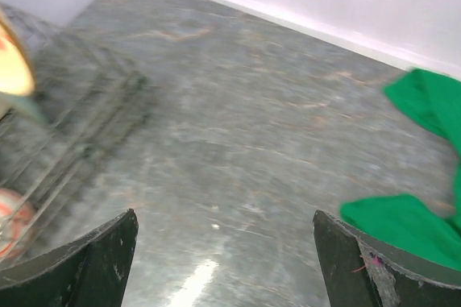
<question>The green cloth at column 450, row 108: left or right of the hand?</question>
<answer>Aligning the TCP with the green cloth requires a shift to the right.</answer>
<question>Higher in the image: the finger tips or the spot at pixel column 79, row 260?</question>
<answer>The finger tips are higher in the image.</answer>
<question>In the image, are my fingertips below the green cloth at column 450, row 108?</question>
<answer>Yes.</answer>
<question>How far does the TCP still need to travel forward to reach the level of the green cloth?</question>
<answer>The gripper's remaining advance to be level with the green cloth is 23.9 centimetres.</answer>
